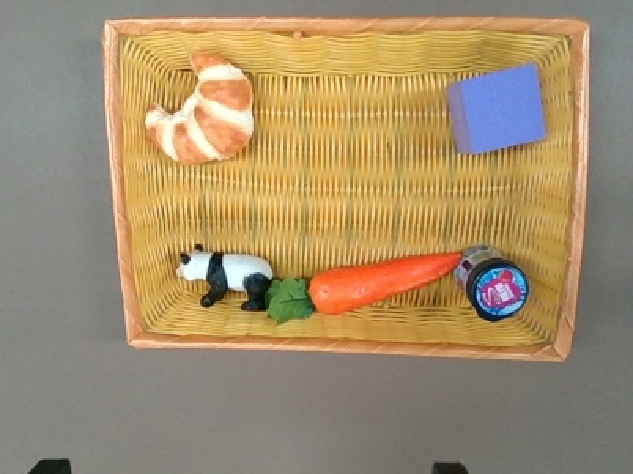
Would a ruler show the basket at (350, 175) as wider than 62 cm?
no
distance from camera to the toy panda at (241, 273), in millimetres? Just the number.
563
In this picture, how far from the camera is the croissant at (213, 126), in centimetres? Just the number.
52.2
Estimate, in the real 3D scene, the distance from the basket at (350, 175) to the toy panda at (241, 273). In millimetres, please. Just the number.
136
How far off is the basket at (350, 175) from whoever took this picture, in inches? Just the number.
22.5
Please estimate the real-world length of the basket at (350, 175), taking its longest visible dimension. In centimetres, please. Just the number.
39.6
